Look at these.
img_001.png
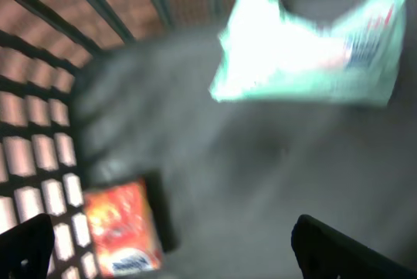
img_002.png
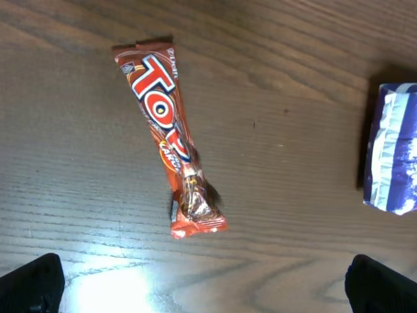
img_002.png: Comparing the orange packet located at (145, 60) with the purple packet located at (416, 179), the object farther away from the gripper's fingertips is the purple packet.
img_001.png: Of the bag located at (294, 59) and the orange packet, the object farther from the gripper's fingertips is the bag.
